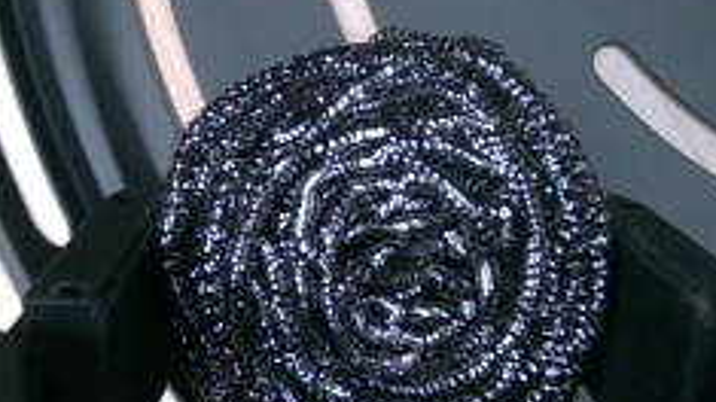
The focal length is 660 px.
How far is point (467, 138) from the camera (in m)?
0.063
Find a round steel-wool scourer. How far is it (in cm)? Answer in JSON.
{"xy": [385, 236], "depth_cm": 6.3}
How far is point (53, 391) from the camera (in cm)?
6.6
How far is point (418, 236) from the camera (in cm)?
6.3
